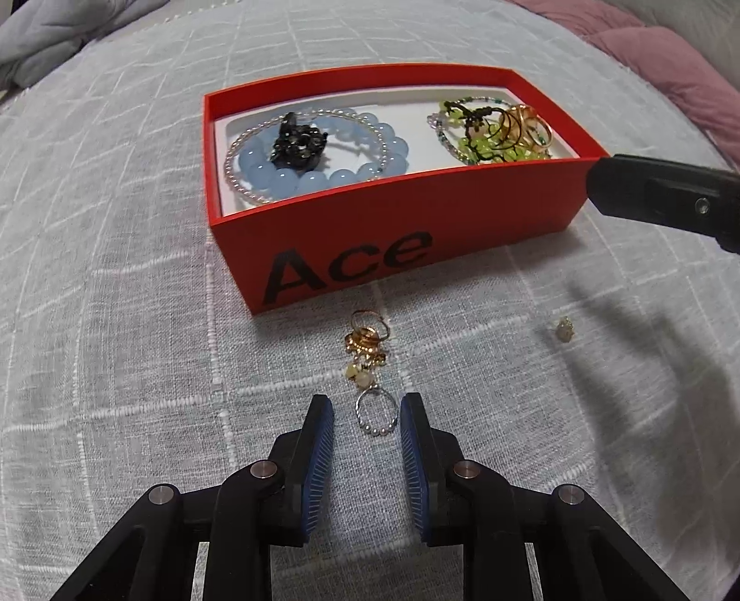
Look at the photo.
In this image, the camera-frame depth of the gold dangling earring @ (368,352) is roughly twelve centimetres.
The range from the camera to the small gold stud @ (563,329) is thirteen centimetres.
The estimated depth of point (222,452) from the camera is ten centimetres.
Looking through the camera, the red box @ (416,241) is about thirteen centimetres away.
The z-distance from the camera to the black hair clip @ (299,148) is twelve centimetres.
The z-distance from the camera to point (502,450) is eleven centimetres.
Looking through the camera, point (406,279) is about fourteen centimetres away.
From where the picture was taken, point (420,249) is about thirteen centimetres away.
